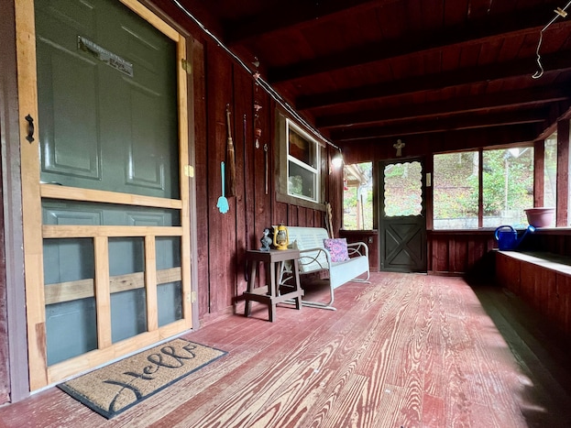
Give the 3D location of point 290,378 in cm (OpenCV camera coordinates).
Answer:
(3, 86, 145)

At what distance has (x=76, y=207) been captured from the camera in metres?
1.53

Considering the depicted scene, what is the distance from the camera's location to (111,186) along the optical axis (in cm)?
171

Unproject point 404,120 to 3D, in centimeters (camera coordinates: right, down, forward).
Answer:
(202, -159, 469)

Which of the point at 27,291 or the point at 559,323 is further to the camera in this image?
the point at 559,323

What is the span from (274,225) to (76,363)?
1924mm

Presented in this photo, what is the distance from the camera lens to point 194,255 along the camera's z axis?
2.17 m

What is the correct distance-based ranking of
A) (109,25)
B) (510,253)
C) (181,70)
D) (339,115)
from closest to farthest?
(109,25) < (181,70) < (510,253) < (339,115)

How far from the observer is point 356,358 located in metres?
1.66

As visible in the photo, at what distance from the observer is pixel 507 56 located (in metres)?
2.94

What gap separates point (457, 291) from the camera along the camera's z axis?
3.47 metres

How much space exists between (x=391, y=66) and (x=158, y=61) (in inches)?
98.5

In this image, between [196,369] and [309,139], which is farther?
[309,139]

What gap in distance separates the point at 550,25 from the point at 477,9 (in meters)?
0.56

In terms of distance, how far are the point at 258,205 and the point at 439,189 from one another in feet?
11.6

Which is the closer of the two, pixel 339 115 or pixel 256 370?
pixel 256 370

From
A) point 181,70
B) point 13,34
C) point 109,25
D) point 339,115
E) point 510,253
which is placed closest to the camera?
point 13,34

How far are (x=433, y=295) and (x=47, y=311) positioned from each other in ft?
11.6

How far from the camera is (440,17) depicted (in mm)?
2375

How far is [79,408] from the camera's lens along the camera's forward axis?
121cm

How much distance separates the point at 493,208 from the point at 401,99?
2421 millimetres

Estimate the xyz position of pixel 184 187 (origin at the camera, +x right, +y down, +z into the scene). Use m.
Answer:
(-0.77, -0.20, 2.11)

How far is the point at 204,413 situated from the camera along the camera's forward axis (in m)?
1.17
